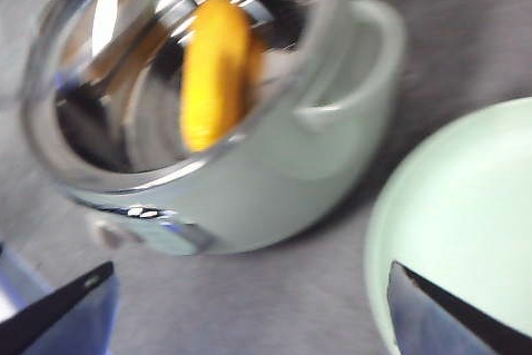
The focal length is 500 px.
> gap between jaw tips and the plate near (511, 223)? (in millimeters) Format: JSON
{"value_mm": 227}
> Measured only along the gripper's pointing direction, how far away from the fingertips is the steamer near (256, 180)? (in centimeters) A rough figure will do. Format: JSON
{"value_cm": 14}
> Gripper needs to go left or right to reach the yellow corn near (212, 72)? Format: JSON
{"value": "left"}
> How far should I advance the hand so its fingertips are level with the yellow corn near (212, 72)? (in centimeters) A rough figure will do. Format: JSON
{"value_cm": 24}
